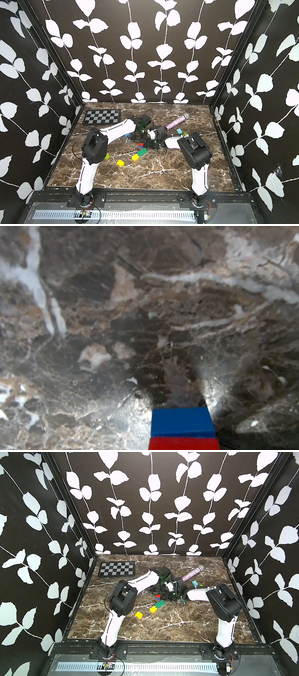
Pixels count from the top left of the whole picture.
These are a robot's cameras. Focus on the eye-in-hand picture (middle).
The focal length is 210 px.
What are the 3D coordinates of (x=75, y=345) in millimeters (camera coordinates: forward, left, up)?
(109, 36, -4)

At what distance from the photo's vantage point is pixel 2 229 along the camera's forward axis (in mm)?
98

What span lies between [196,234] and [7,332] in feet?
0.321

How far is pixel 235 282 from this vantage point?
0.305 feet

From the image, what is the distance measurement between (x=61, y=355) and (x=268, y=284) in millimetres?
105

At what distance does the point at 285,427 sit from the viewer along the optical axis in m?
0.111

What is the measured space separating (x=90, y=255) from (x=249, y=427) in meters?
0.120

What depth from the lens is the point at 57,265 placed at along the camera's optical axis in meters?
0.099

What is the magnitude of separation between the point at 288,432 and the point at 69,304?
0.139 meters

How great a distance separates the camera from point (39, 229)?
9.6cm

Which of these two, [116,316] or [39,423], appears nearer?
[116,316]

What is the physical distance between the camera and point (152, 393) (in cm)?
11.2

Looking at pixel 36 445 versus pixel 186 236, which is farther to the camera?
pixel 36 445

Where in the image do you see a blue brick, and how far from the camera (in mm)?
(182, 421), 101 mm

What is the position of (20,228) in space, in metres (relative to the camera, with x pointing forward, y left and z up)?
(0.097, 0.051, 0.041)

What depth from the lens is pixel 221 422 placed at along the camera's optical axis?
0.113 metres

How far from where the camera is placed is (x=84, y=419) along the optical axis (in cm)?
12.1
